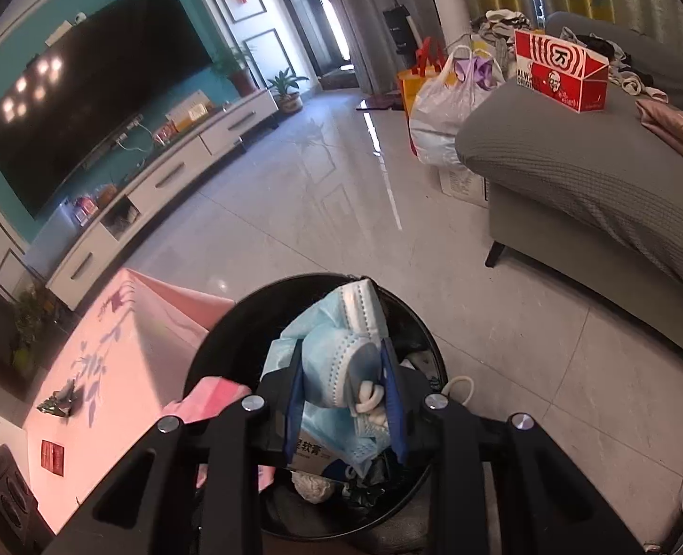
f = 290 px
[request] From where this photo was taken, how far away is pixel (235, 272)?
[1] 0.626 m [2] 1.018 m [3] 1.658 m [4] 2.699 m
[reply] [2]
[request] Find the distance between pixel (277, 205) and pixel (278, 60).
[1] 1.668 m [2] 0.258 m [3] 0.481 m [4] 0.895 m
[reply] [1]
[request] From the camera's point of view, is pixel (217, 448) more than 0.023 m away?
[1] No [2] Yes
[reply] [2]
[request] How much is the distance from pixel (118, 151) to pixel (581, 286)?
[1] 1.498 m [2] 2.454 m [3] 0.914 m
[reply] [2]
